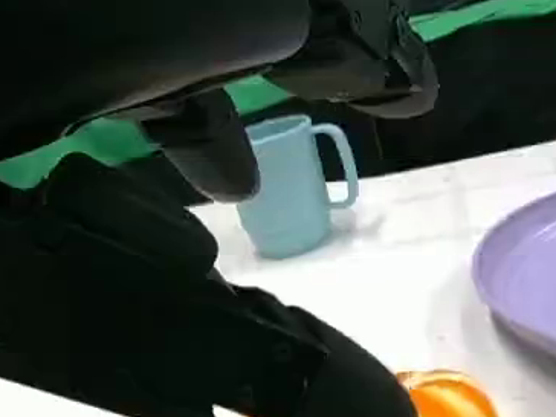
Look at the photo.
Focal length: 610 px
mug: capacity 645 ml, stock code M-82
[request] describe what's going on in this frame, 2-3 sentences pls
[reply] Dark gripper fingers fill the left and top of the view above a white surface. A light blue-green mug stands behind them, a purple plate is partly cut off at the right edge, and something orange is partly visible at the bottom. The background is mostly black with a strip of green.
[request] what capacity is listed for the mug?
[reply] 645 ml
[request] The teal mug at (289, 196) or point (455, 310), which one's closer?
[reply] point (455, 310)
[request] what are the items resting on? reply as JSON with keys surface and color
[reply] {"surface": "flat tabletop", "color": "white"}
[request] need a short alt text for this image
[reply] Gripper over a tabletop with dishes
